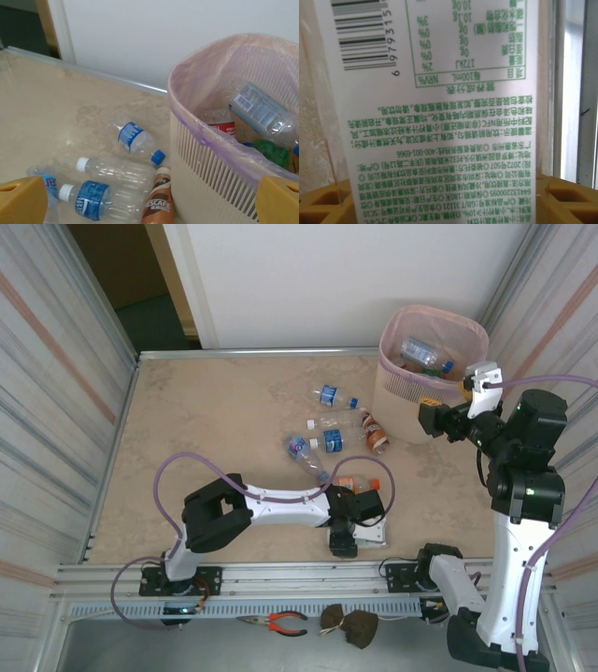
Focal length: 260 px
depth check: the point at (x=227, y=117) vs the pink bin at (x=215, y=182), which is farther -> the point at (x=227, y=117)
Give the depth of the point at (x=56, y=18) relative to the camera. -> 85.7 cm
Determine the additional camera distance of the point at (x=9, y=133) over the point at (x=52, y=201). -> 16.0 cm
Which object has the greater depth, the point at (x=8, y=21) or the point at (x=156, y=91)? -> the point at (x=8, y=21)
